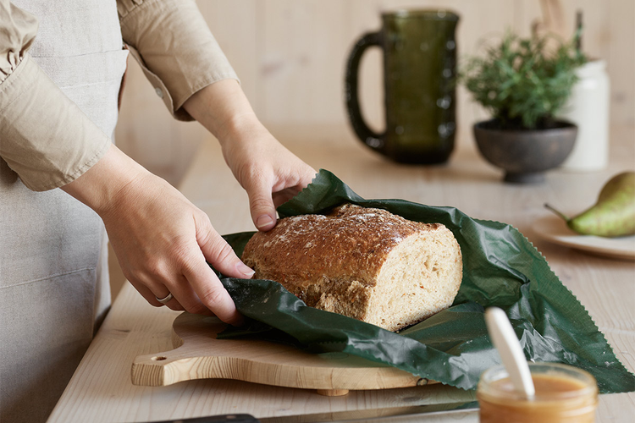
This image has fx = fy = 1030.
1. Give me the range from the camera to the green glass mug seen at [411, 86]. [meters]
It's 1.428 meters away.
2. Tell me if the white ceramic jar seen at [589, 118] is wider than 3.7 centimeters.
yes
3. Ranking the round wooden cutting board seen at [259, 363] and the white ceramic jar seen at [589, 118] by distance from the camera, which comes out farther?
The white ceramic jar is the farther one.
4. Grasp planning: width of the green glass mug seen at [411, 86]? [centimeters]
Approximately 15.3 centimeters.
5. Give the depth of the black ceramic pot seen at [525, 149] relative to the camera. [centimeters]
That's 128.3 centimeters.
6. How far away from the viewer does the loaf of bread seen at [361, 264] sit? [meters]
It's 0.820 meters away.
